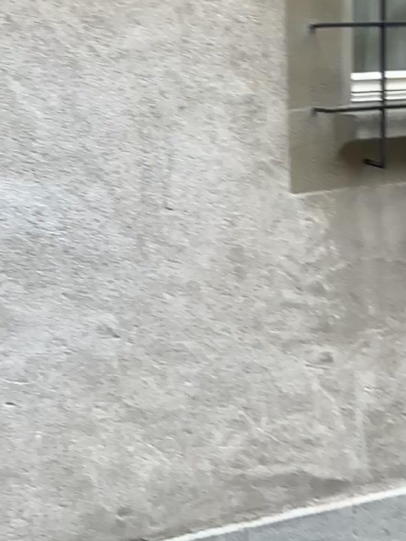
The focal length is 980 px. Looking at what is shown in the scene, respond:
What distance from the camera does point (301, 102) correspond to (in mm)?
2280

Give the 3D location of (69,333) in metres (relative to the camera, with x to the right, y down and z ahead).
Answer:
(-0.29, 0.14, 2.20)

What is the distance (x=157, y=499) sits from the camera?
2.38 metres

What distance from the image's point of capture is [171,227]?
2.23 meters

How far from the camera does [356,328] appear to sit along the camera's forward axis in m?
2.48

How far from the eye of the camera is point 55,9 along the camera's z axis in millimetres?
2029

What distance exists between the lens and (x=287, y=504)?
252cm

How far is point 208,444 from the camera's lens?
7.82 ft

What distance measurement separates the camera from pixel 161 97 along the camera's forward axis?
2.16 metres

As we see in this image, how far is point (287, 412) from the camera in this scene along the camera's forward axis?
8.01ft

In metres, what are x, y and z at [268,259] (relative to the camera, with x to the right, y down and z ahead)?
(0.16, -0.03, 2.34)

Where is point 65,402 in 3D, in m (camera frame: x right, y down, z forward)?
(-0.31, 0.29, 2.24)

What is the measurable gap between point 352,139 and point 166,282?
561 mm
